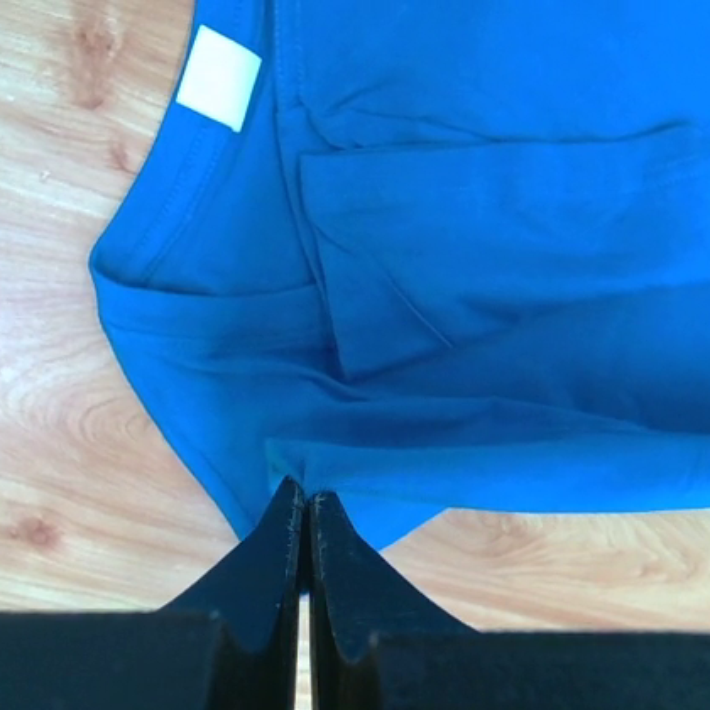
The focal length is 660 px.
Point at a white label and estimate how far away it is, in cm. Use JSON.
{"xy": [222, 68], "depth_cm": 22.2}
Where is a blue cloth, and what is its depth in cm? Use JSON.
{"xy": [504, 257], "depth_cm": 25.5}
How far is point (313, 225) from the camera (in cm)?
23.9
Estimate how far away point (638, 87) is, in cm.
25.7
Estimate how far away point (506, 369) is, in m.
0.265
